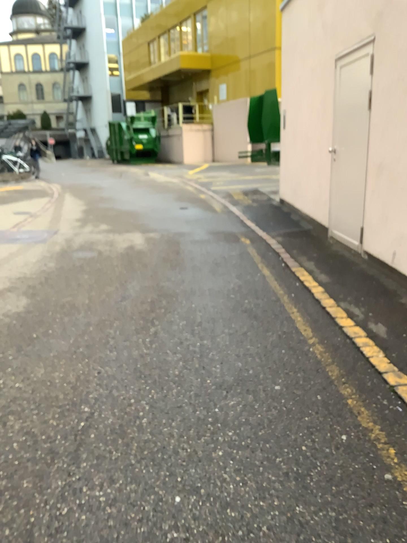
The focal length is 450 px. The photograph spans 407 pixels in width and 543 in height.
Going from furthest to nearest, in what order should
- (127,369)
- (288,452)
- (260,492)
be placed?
1. (127,369)
2. (288,452)
3. (260,492)

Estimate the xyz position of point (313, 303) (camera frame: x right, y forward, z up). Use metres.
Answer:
(0.91, 3.72, -0.31)

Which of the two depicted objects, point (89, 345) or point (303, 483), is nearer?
point (303, 483)

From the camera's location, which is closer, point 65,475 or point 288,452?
point 65,475

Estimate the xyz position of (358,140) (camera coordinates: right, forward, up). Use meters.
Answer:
(1.61, 4.71, 1.30)

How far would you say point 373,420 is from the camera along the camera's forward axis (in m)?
2.24

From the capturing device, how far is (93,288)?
403 cm

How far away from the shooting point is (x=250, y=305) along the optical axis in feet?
12.0

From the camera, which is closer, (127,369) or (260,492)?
(260,492)

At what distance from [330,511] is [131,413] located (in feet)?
3.36

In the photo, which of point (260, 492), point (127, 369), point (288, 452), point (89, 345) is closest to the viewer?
point (260, 492)

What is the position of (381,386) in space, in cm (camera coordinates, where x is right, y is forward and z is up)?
(100, 253, -67)

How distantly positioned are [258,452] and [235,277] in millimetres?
2378

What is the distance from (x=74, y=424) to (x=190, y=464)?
24.7 inches

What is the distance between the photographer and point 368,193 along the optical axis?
14.5 ft

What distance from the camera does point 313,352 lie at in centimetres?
292

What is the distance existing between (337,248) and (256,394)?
293cm

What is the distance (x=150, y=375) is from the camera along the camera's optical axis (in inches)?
103

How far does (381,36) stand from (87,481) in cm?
420

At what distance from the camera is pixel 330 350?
2.95m

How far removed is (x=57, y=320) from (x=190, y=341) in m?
1.07

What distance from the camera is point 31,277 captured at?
14.4 ft

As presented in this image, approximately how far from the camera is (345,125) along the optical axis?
4.97 m
